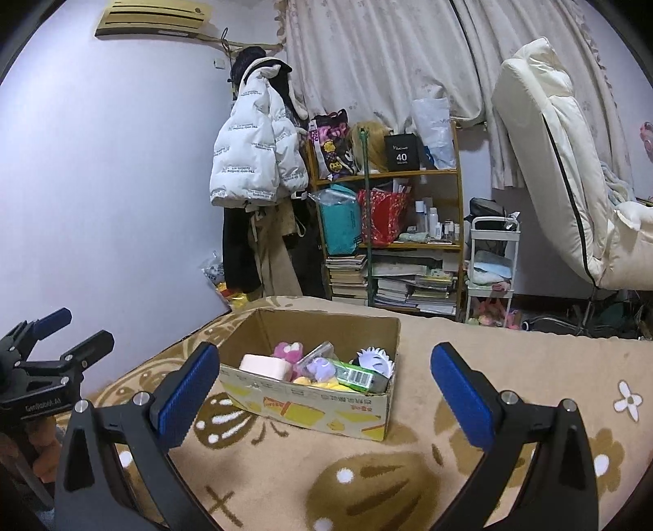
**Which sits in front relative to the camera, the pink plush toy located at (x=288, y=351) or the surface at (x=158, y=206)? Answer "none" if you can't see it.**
pink plush toy located at (x=288, y=351)

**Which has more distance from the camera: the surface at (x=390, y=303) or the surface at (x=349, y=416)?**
surface at (x=390, y=303)

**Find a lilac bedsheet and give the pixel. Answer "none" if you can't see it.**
none

